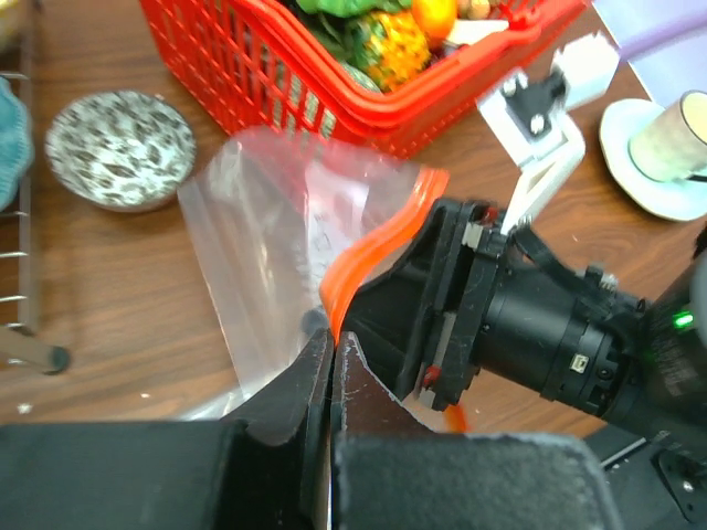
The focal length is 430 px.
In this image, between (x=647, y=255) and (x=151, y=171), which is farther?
(x=647, y=255)

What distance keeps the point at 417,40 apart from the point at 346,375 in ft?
1.464

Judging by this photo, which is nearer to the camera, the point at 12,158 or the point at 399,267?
the point at 399,267

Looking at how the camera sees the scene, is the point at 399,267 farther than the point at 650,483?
No

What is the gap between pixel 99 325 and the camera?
372 millimetres

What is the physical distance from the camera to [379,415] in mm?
78

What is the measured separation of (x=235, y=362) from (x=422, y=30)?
1.339ft

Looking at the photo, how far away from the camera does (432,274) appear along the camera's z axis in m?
0.187

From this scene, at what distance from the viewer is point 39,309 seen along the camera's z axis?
36.3 cm

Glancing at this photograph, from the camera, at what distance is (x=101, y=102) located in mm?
384

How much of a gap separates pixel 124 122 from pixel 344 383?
0.416m

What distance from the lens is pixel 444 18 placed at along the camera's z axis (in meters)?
0.490

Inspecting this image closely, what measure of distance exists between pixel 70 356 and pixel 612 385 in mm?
393

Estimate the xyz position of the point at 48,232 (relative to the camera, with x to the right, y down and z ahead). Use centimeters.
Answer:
(-28.3, -3.3, 38.6)

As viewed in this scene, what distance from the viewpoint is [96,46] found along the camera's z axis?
1.500ft

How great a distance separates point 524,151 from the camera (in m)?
0.176

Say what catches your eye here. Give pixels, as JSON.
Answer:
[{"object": "zipper", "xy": [382, 237]}]

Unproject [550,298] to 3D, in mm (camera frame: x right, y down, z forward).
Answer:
(80, 13, 181)
